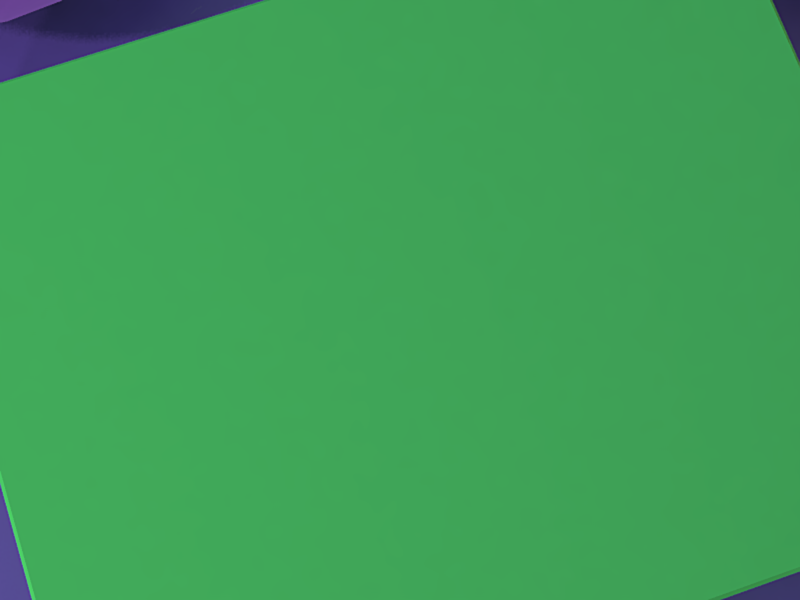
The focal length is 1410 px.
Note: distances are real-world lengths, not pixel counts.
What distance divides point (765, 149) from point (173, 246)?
122 millimetres

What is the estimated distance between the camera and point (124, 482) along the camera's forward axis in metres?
0.27

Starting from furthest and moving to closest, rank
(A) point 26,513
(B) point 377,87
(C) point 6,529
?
(C) point 6,529 → (B) point 377,87 → (A) point 26,513

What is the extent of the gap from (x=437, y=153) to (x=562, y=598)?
0.302 ft

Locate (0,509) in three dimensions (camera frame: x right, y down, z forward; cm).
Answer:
(-9.0, 4.7, 31.7)

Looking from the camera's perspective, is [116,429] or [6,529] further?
[6,529]

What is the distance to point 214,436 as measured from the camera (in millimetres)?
274

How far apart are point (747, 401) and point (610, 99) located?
0.223ft

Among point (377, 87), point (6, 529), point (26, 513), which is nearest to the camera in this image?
point (26, 513)

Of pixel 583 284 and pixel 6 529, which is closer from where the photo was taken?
pixel 583 284

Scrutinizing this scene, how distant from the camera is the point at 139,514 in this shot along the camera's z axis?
0.27 metres

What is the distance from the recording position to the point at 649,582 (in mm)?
267

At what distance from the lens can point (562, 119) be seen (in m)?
0.29

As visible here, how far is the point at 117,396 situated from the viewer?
27.6 centimetres

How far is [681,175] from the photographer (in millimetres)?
287

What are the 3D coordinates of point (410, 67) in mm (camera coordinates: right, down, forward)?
(2, -48, 293)

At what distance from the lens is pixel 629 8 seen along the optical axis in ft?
0.97

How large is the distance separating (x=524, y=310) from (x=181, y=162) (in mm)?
76

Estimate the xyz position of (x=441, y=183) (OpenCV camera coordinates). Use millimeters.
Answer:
(8, -24, 287)

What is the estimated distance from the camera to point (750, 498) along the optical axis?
0.27 meters

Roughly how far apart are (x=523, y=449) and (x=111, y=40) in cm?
15.1

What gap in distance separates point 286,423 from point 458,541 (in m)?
0.04

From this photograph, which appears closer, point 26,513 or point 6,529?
point 26,513
